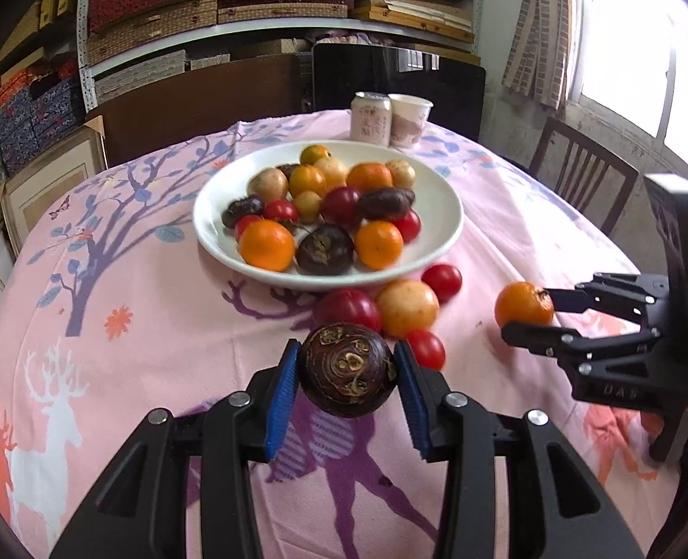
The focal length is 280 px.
How far is it from the spot at pixel <479, 350> over to the spot at pixel <211, 67>? (Unit: millimetres) Roughly is fine. Answer: About 1168 millimetres.
Which of the spot at pixel <156, 175> and the spot at pixel <479, 350> is at the front, depth-wise? Answer: The spot at pixel <479, 350>.
If I'm looking through this camera, how far away is the spot at pixel <353, 489>? (Unit: millimetres) Roughly is fine. Answer: About 117 millimetres.
The spot at pixel <135, 389> or the spot at pixel <211, 67>: which one is farther away from the camera? Answer: The spot at pixel <211, 67>.
If you measured straight from the spot at pixel <135, 389> to the spot at pixel <156, 175> with a ruler, what would you get? (Unit: millimetres) Roughly is fine. Answer: About 359 millimetres.
I want to know how far the spot at pixel <335, 235> is from the camera. (Unit: millimetres) Roughly is fine. Answer: About 207 millimetres.
From this vantage point, how far off is the spot at pixel <400, 484>? (Unit: millimetres) Roughly is fine. Answer: About 118 millimetres.
what is distance between the spot at pixel <335, 235> and the spot at pixel <353, 489>
(Unit: millimetres) Roughly is fine. Answer: About 170 millimetres.
